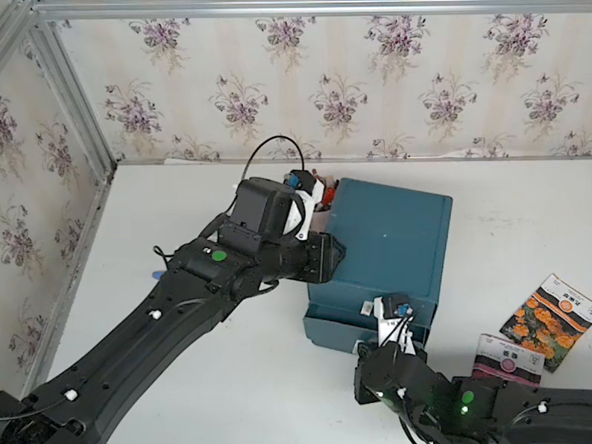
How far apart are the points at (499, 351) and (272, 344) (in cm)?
38.9
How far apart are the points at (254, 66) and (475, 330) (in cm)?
65.5
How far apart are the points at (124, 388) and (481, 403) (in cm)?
37.3
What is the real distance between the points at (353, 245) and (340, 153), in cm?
48.6
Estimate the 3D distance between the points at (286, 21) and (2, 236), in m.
0.617
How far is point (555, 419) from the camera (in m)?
0.526
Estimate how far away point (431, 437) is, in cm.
60.5
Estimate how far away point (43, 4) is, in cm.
94.6
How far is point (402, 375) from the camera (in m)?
0.594
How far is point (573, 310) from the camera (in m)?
0.985
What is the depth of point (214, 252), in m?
0.576
